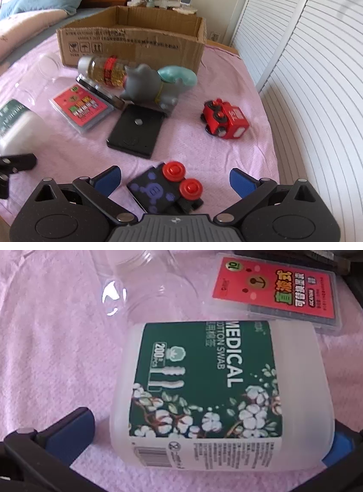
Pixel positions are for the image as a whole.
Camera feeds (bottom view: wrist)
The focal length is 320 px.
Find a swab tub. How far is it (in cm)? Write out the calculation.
Pixel: (222, 395)
Endpoints: (113, 397), (330, 394)
Size in the image = sqrt((330 - 113)^2 + (397 - 394)^2) = 217 px
Real size ≈ 8.1 cm
Distance = focal length * real size / size in the image = 320 * 8.1 / 217 = 11.9 cm
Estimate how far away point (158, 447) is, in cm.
10.5
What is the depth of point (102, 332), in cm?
18.7
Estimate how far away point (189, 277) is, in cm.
21.8
